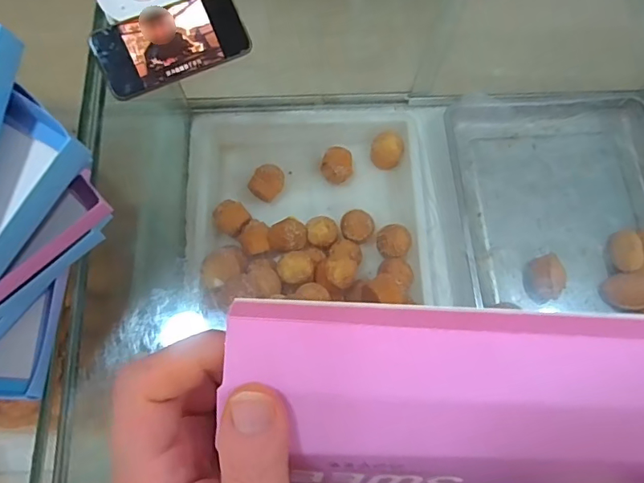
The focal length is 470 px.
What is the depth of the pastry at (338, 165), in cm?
84.1
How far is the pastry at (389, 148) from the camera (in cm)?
84.9
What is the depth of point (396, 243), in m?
0.78
